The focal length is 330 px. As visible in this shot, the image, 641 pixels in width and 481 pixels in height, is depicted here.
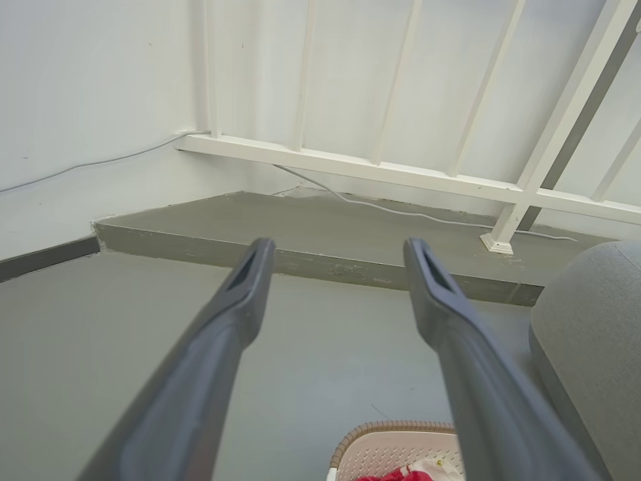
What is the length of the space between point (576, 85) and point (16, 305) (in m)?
1.219

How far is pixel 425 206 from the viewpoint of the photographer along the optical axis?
1.043 meters

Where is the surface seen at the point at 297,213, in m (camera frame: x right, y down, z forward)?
(-0.063, -0.075, 0.889)

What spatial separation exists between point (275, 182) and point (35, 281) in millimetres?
609

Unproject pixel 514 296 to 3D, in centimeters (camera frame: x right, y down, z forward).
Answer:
(48.7, 14.0, 80.3)

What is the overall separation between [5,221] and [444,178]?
3.017 feet

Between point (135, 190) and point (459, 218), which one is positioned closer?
point (135, 190)

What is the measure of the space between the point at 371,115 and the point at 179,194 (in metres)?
0.577

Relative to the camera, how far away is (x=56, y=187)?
62.4 cm

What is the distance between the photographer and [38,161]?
1.901 ft

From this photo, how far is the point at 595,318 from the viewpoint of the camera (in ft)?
1.578

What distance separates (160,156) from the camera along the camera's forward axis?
0.731 metres

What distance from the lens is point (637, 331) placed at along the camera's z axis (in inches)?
16.42

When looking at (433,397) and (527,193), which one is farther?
(527,193)

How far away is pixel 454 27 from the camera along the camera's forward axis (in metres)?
0.799

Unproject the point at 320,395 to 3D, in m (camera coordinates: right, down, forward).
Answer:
(0.001, 0.265, 0.564)

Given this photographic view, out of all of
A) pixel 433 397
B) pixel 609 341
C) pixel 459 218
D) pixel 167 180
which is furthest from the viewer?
pixel 459 218

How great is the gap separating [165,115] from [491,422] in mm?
787

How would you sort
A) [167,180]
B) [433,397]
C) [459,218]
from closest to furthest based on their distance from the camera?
[433,397] < [167,180] < [459,218]

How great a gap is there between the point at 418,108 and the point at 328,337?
693 millimetres

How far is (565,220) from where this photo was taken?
41.03 inches

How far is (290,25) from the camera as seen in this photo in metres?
0.766
